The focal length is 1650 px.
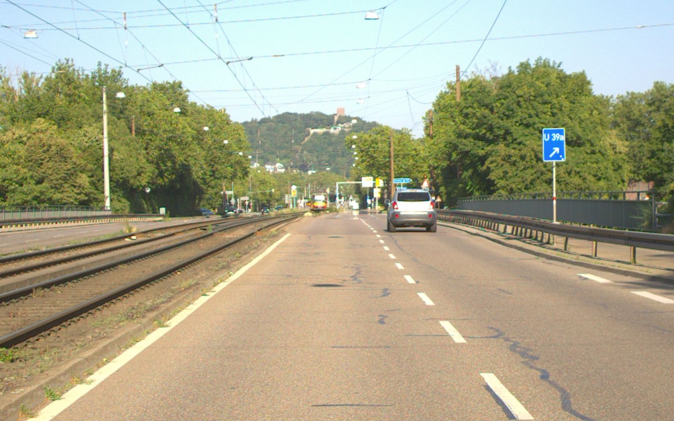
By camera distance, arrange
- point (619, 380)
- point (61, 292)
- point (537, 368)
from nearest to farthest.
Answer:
1. point (619, 380)
2. point (537, 368)
3. point (61, 292)

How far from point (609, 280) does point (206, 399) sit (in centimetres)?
1764

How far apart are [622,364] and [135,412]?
5.34 m

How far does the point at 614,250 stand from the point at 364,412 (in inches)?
1132

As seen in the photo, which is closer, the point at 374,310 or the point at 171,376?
the point at 171,376

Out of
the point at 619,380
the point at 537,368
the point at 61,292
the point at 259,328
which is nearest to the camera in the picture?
the point at 619,380

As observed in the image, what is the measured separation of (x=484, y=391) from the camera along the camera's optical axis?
42.5 ft

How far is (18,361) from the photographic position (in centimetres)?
1503

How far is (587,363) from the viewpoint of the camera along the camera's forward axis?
1514cm

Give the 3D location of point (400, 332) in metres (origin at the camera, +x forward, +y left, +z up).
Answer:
(18.57, -0.71, -1.36)

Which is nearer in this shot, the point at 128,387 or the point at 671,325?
the point at 128,387

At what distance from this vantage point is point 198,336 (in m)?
18.0

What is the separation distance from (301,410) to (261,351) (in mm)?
4438

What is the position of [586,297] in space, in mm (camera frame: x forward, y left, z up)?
(24857, -3775, -1301)

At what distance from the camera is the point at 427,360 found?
1540cm

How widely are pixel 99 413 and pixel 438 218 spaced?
5149 centimetres

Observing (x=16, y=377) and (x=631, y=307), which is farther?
(x=631, y=307)

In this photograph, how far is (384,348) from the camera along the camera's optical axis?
1669cm

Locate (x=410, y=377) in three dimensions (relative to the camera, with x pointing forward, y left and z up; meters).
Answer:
(14.08, -0.63, -1.42)

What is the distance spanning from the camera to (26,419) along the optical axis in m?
11.0

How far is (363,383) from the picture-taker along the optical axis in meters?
13.6

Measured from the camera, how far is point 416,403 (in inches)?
482

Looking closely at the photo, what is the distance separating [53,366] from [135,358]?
5.68 feet
